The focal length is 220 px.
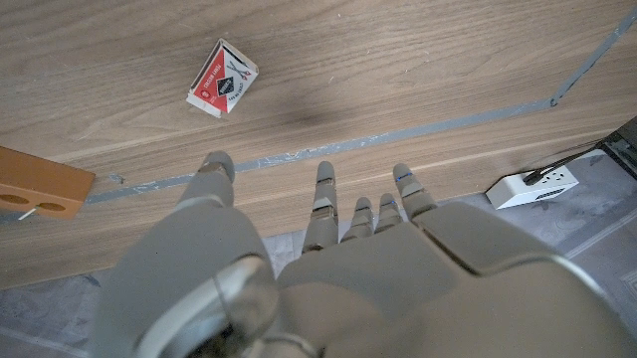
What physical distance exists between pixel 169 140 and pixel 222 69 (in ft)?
0.40

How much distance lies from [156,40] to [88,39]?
4.8cm

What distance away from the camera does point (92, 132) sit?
23.3cm

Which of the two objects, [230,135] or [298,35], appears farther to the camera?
[230,135]

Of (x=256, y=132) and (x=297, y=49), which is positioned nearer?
(x=297, y=49)

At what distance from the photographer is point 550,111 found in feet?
1.10

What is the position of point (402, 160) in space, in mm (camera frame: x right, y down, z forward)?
(150, -38, 373)

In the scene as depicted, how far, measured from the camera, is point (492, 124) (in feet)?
1.11

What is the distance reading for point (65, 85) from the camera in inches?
7.58

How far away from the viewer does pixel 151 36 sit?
0.17 m

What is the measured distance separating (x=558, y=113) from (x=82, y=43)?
1.918ft

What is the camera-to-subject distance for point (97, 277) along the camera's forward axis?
53.0 cm

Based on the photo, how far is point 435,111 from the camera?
0.29m

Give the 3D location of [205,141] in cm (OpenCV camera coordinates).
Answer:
(-13.1, -4.8, 26.9)

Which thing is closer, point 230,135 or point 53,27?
point 53,27

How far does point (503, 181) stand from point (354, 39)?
0.49 meters

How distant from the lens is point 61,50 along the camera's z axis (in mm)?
172
